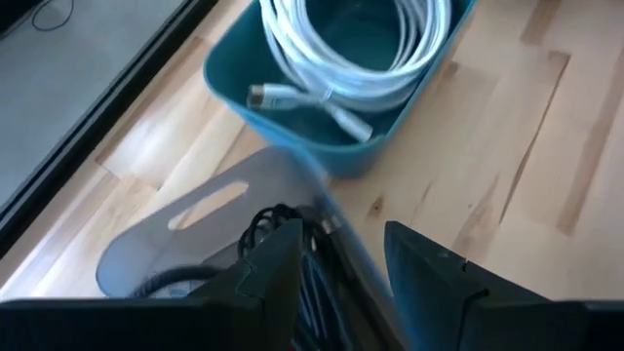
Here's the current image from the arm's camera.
range to point (536, 35) - 28.1 cm.
point (472, 208) distance from viewpoint - 23.6 cm.
point (327, 117) distance from viewpoint - 28.4 cm.
lens-to-point (360, 137) distance - 25.0 cm.
point (536, 35) to point (48, 109) dist - 219.6 cm.
point (317, 269) camera range - 21.9 cm.
point (285, 138) z-depth - 20.7 cm.
